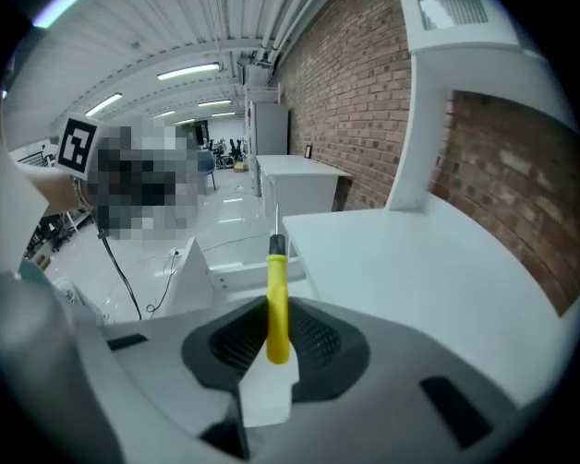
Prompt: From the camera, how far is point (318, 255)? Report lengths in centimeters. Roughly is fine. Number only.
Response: 25

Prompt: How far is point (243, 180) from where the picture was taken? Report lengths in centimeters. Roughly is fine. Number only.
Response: 317

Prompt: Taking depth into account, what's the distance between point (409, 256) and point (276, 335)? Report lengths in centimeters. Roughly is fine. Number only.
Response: 31

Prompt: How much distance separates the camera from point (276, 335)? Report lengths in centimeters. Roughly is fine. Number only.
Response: 10

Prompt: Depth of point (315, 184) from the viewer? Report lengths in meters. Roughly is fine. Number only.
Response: 0.93

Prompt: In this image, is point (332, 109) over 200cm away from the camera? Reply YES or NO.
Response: NO

